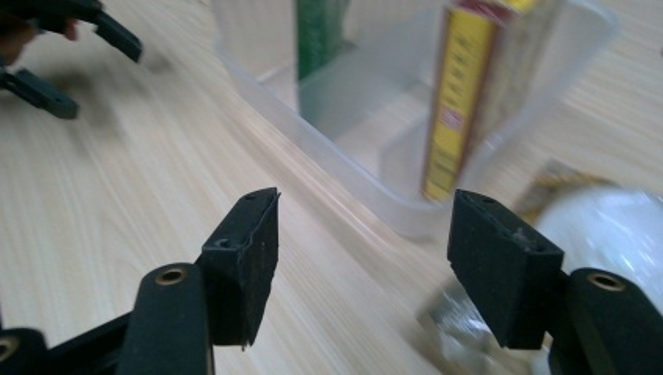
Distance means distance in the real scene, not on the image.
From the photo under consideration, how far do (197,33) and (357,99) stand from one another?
0.226m

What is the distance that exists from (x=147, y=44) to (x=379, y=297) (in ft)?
1.179

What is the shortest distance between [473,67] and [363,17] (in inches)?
8.05

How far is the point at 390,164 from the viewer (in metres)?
0.185

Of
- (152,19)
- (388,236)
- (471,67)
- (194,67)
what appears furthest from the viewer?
(152,19)

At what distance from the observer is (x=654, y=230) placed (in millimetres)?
165

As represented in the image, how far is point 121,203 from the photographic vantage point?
24.3cm

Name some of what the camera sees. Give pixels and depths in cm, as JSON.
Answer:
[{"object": "tub wall", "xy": [344, 164], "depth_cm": 19.4}, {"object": "bag", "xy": [610, 227], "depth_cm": 16.8}, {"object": "yellow box", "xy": [454, 100], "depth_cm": 15.6}]

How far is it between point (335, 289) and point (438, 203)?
78 mm

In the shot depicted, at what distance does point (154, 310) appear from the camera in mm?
56

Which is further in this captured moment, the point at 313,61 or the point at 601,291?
the point at 313,61

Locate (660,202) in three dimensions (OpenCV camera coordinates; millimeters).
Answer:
(167, 8, 171)

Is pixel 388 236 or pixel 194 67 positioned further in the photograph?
pixel 194 67

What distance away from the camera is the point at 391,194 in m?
0.169

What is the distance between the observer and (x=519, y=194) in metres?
0.221

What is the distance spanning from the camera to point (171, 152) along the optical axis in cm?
26.8

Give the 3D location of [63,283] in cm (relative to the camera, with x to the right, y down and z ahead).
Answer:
(-16.7, 6.0, 21.1)

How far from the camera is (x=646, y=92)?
0.264m
